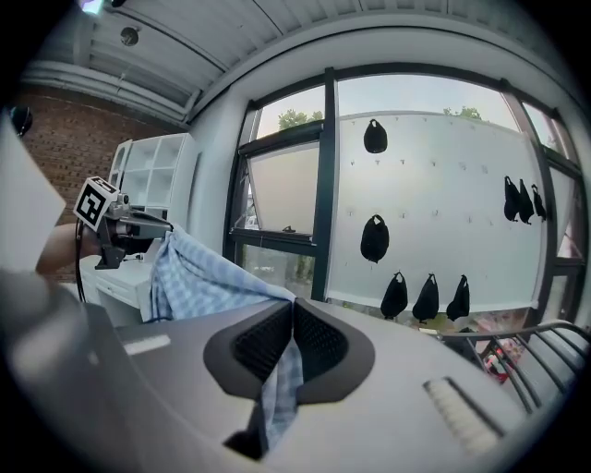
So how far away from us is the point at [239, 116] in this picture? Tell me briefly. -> Maybe 1140 mm.
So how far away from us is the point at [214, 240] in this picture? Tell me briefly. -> Maybe 1131 mm.
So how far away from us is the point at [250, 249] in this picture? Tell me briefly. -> Maybe 1279 mm.
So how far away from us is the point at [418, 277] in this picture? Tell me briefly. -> Maybe 592 mm.
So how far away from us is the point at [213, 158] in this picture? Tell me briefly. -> Maybe 1019 mm.
